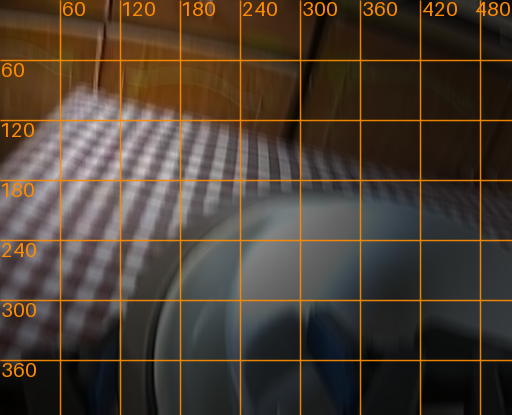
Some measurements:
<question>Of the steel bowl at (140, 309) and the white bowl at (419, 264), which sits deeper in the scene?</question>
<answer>white bowl</answer>
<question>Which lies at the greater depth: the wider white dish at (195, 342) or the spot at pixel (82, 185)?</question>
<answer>spot at pixel (82, 185)</answer>
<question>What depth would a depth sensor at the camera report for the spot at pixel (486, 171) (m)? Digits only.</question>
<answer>0.889</answer>
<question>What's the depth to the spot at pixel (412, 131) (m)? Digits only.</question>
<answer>0.863</answer>
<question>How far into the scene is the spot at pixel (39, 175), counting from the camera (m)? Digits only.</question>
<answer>0.506</answer>
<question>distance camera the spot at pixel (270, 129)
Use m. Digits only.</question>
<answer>0.899</answer>
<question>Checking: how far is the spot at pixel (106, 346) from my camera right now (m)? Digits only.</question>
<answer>0.109</answer>
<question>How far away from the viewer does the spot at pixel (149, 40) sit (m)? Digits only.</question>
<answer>0.823</answer>
